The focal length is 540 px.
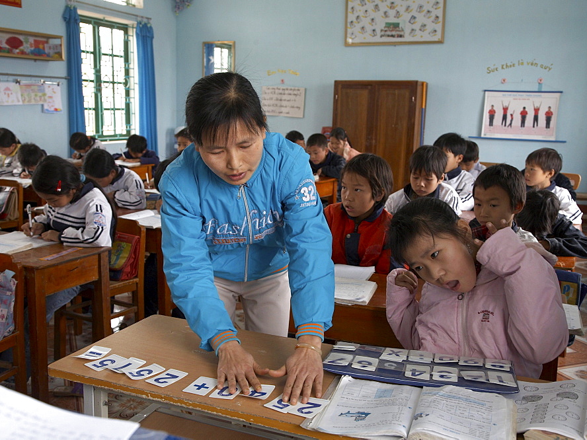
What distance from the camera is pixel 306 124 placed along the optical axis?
7.92 m

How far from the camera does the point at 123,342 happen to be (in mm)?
1265

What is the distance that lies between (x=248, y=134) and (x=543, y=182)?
308 cm

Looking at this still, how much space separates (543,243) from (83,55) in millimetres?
6369

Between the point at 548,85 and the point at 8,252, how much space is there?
627 centimetres

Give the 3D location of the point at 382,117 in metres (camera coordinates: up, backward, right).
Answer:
(1.32, -6.98, 1.14)

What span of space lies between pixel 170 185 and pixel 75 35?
6325mm

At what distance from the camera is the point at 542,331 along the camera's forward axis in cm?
126

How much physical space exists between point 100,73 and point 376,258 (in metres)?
6.27

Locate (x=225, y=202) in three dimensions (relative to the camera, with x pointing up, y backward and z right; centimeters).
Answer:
(4, -127, -16)

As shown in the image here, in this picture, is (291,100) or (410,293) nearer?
(410,293)

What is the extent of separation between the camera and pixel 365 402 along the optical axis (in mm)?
991

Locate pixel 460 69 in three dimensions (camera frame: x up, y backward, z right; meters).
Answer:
(1.91, -6.93, 2.12)

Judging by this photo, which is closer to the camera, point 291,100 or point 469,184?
point 469,184

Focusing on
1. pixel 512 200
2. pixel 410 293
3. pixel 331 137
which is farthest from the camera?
pixel 331 137

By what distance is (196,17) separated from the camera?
846 centimetres

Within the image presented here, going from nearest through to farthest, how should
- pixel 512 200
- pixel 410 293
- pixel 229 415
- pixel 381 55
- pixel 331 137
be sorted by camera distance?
pixel 229 415 < pixel 410 293 < pixel 512 200 < pixel 331 137 < pixel 381 55

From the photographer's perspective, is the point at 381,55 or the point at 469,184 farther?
the point at 381,55

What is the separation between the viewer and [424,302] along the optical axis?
1.46 metres

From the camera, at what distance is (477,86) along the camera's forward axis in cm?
687

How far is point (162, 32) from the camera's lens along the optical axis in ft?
27.2

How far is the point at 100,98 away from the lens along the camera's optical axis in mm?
7402

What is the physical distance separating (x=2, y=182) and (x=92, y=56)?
3.42 metres
